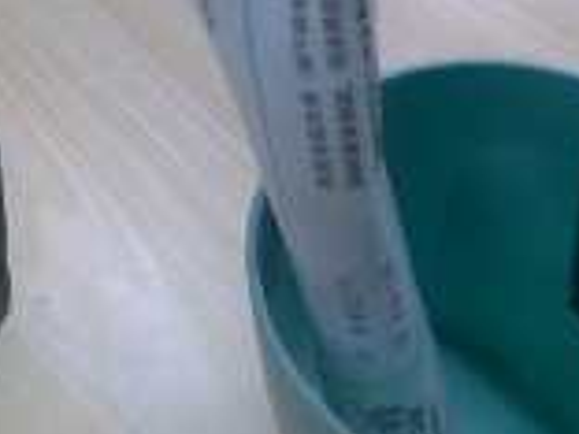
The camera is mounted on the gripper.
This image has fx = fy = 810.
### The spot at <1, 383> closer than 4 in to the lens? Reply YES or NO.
NO

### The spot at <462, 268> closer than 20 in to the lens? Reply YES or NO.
YES

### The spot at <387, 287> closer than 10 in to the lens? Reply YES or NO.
YES

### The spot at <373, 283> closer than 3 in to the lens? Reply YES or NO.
NO

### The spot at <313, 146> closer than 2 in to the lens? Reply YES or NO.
NO

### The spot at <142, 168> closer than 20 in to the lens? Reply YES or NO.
YES

